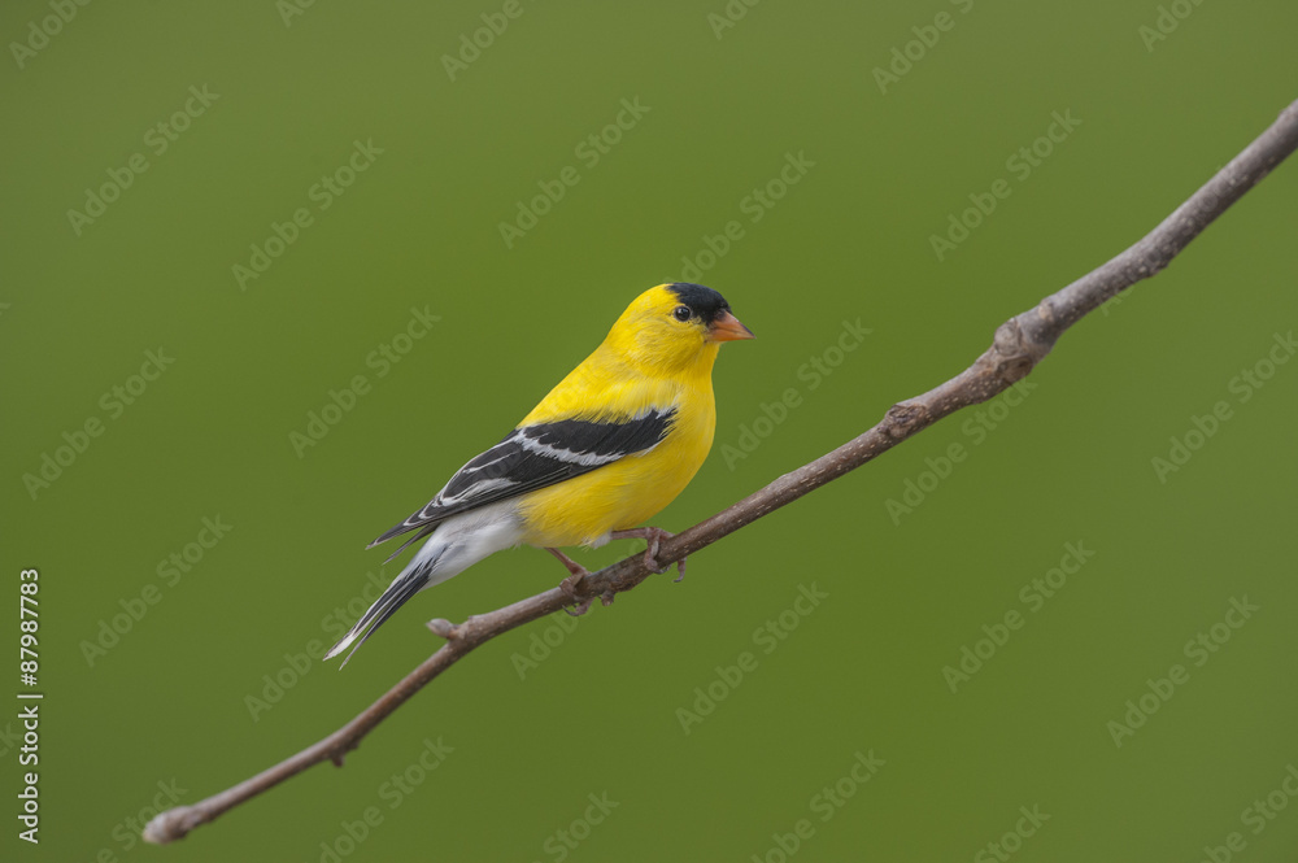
Q1. Depth of the yellow bird from the viewer? Reply in plain English.
A1. About 28.1 cm from the camera.

Q2. distance camera the spot at pixel <683, 447>
Reply in plain English.
A2. The depth is 28.1 cm.

Q3. So how far away from us is the spot at pixel <663, 400> in this picture? Reply in plain English.
A3. 28.6 cm.

Q4. From the camera, how far is the spot at pixel <609, 491>? Reply in plain English.
A4. Depth: 27.7 cm.

Q5. Tell me the distance between the camera and the spot at pixel <645, 426>. Reply in plain English.
A5. That's 28.1 cm.

Q6. Measure the spot at pixel <609, 491> to the yellow bird located at <582, 453>, straight line. Reply in plain English.
A6. They're about 1.1 cm apart.

Q7. How far apart, point to point, are the spot at pixel <663, 400> and the spot at pixel <683, 447>? Reply in plain English.
A7. Roughly 1.3 cm in a straight line.

